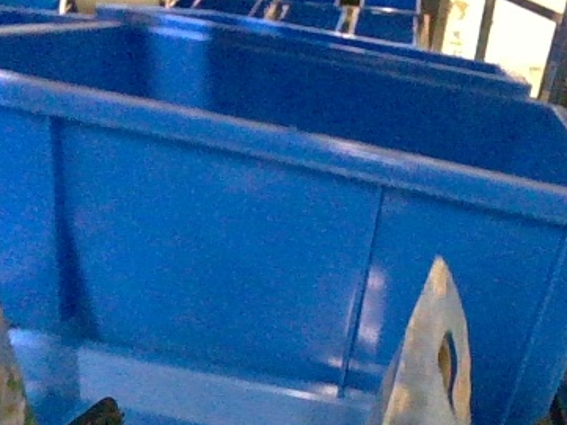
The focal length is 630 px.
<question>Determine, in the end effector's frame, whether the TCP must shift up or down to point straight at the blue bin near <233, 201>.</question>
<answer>Down.</answer>
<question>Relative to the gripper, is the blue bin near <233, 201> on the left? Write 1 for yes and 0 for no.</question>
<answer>1</answer>
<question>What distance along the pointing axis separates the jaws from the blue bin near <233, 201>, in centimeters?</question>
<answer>23.0 cm.</answer>
